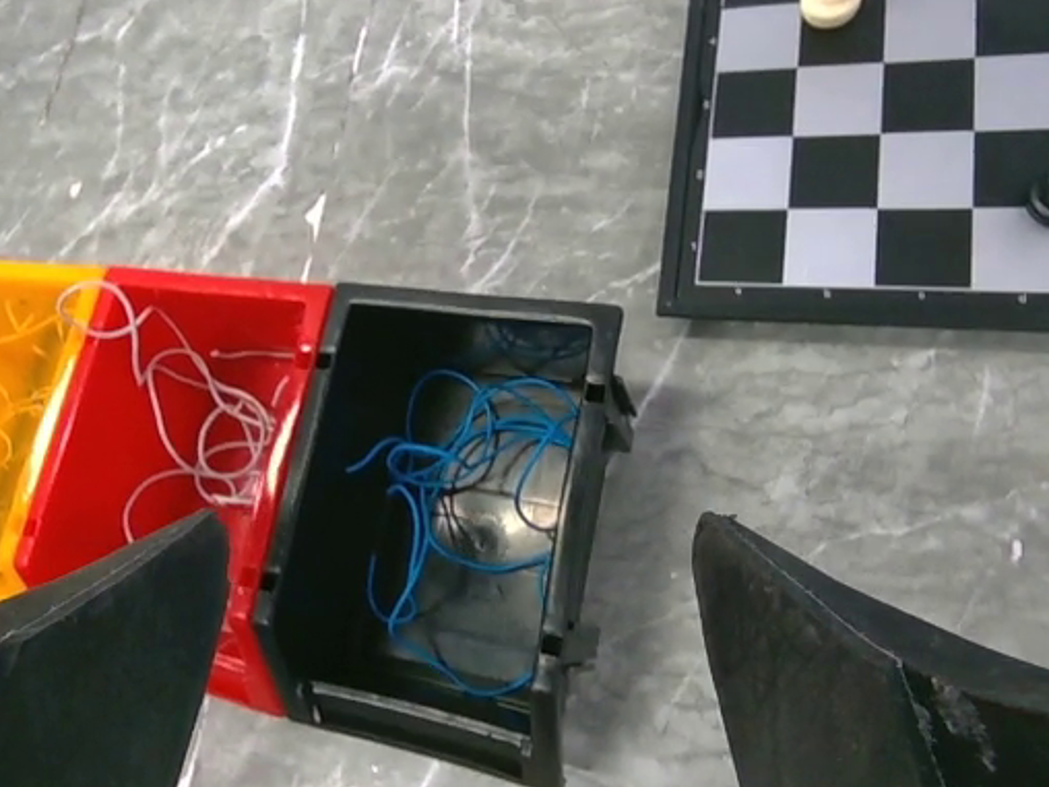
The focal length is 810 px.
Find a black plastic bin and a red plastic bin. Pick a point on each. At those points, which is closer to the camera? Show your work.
Black plastic bin: at (352, 676), depth ~ 34.9 cm
Red plastic bin: at (255, 329), depth ~ 38.5 cm
Depths: 34.9 < 38.5
Answer: black plastic bin
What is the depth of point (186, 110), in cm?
49.5
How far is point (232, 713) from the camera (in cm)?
38.5
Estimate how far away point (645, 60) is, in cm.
41.2
